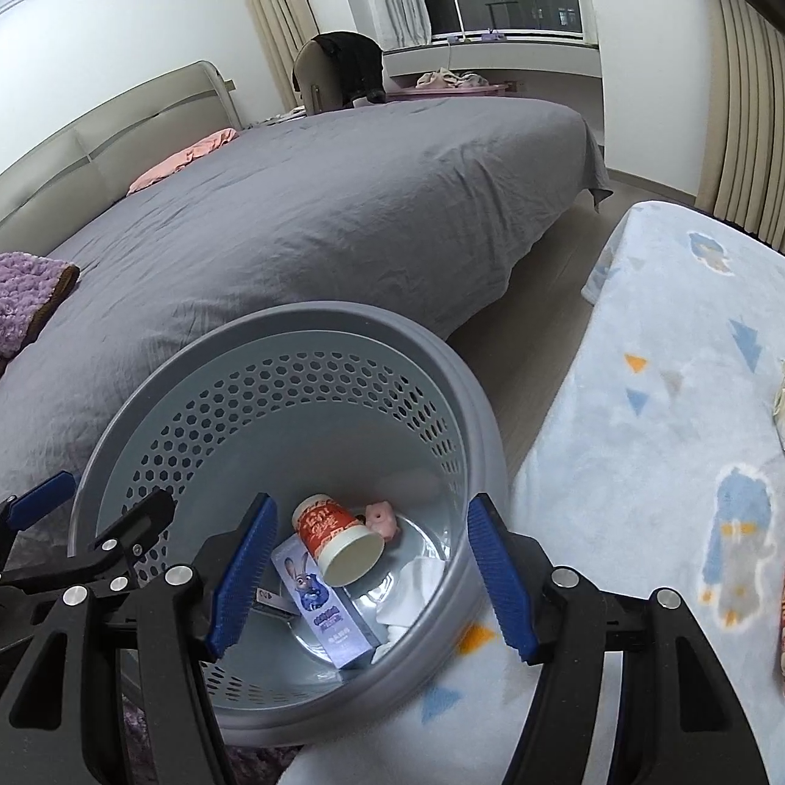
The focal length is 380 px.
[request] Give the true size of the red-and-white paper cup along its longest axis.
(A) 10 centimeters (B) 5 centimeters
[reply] A
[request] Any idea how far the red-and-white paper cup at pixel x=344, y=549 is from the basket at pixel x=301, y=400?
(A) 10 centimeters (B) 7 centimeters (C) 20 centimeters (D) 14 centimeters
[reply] D
